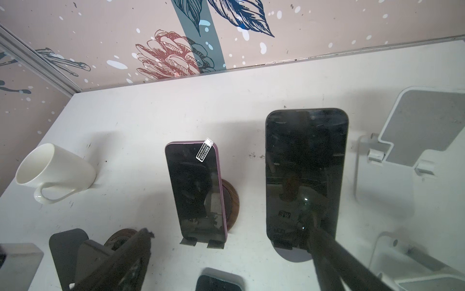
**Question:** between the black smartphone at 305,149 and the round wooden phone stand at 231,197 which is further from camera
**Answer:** the round wooden phone stand

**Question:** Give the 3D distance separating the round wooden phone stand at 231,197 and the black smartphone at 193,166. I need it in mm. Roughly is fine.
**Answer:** 108 millimeters

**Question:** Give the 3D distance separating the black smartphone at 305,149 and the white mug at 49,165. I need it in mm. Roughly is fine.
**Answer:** 440 millimeters

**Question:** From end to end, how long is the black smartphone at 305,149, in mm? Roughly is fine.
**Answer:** 144 millimeters

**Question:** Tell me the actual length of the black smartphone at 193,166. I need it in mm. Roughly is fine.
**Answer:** 145 millimeters

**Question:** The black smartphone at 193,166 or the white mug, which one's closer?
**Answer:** the black smartphone

